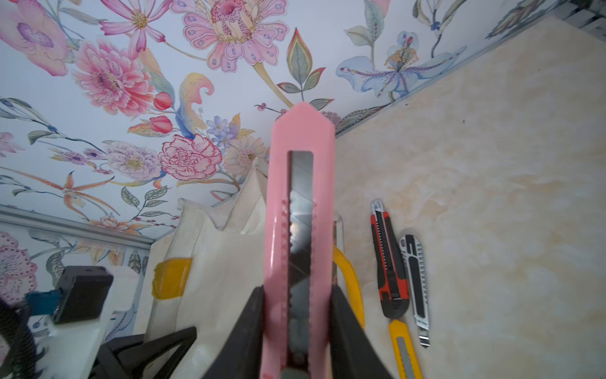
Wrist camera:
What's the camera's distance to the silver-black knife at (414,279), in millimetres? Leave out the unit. 294
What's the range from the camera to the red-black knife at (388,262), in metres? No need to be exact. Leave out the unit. 0.32
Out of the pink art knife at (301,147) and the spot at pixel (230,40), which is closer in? pink art knife at (301,147)
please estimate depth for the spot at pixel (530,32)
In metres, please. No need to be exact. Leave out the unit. 0.35
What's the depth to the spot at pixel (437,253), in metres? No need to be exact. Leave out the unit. 0.30
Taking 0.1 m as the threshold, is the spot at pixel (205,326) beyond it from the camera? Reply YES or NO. YES
